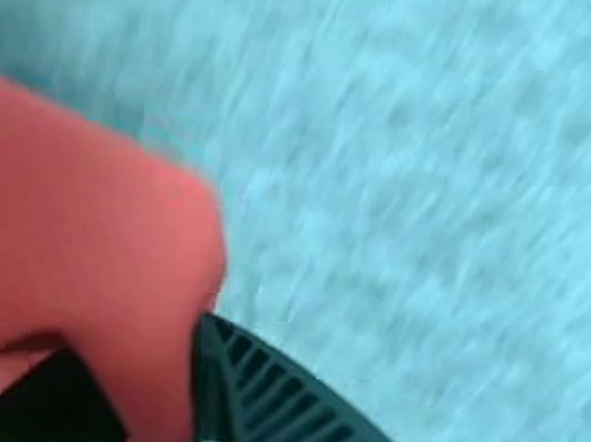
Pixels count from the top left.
Checking: how far is point (358, 61) from my camera right now?
1: 326mm
2: 189mm
Answer: 2
Of point (252, 414) and point (331, 279), which has the smaller depth?
1: point (331, 279)
2: point (252, 414)
Answer: 2
Tell me the distance from the viewpoint to point (56, 358).
1: 111mm
2: 30mm
3: 72mm
4: 46mm
Answer: 1
distance camera point (509, 356)
1: 91mm
2: 179mm
Answer: 2
What distance is there between point (56, 358) and point (509, 356)?
1: 226mm
2: 105mm
3: 49mm
Answer: 2
